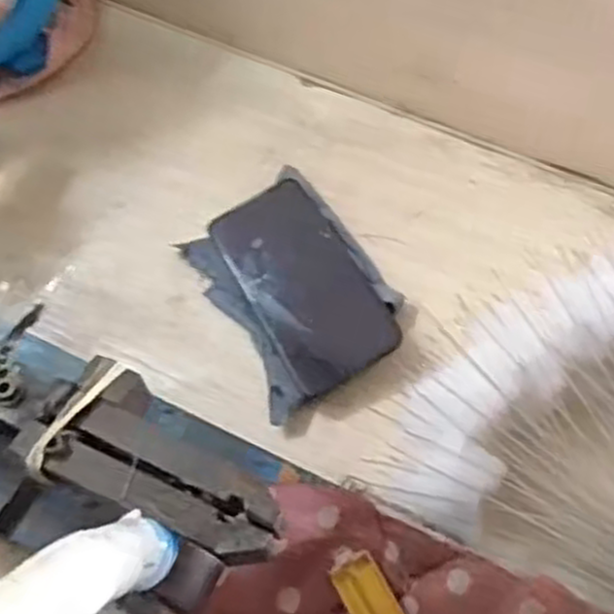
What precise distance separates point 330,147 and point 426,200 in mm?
96

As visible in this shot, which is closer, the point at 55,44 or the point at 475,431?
the point at 475,431

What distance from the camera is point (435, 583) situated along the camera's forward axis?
0.414 m

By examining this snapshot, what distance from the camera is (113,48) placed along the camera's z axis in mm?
689

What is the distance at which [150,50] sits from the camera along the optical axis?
0.687 m

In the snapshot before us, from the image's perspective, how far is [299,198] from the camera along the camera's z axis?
574 millimetres

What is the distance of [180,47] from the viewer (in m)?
0.688

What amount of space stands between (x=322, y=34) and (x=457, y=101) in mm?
133

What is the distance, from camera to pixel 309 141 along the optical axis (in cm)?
64.2

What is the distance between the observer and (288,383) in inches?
20.71

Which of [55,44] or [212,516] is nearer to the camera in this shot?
[212,516]

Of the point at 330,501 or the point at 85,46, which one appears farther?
the point at 85,46

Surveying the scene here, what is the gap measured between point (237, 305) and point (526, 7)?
0.304 metres

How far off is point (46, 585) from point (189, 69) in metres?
0.514

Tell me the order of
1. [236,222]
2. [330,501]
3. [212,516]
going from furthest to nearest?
[236,222] > [330,501] > [212,516]

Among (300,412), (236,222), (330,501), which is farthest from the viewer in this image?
(236,222)

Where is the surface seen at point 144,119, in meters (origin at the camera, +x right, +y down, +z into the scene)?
(-0.139, -0.164, 0.667)

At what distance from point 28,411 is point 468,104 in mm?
413

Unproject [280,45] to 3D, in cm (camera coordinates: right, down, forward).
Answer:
(-2.5, -23.6, 67.1)

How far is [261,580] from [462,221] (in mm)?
303

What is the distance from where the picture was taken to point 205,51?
2.269ft

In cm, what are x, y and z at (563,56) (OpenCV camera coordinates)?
(19.4, -18.9, 53.9)

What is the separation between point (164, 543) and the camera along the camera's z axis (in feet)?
1.009
